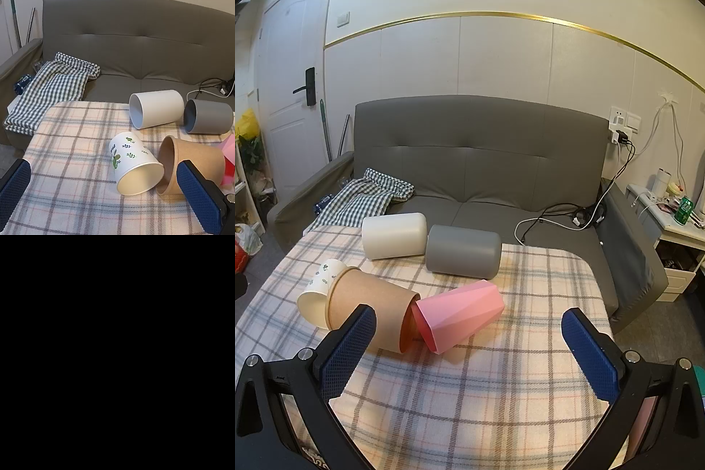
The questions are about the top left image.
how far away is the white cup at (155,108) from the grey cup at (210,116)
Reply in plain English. Straight-line distance, the grey cup at (210,116) to the white cup at (155,108): 114 millimetres.
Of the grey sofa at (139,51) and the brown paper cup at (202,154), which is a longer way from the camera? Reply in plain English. Ranking the grey sofa at (139,51) and the brown paper cup at (202,154) by depth, the farther comes out as the grey sofa.
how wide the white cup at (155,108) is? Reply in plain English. In reality, the white cup at (155,108) is 69 millimetres wide.
